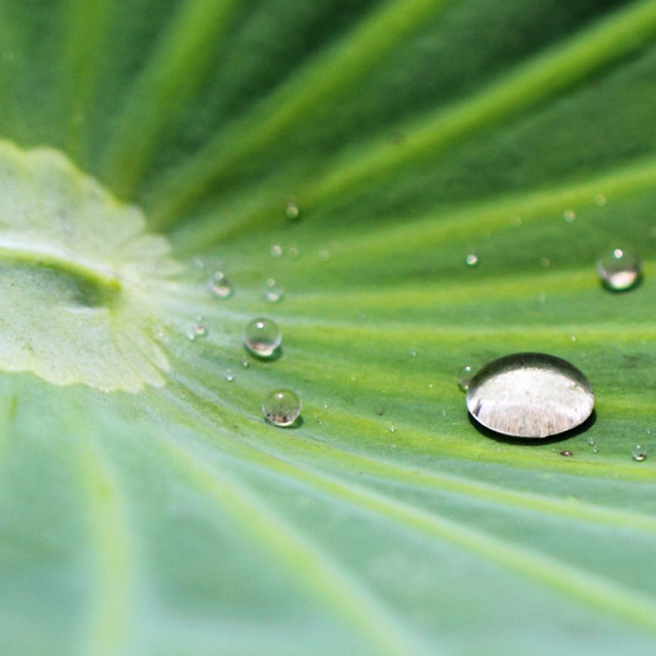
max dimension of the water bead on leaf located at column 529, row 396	1.0 cm
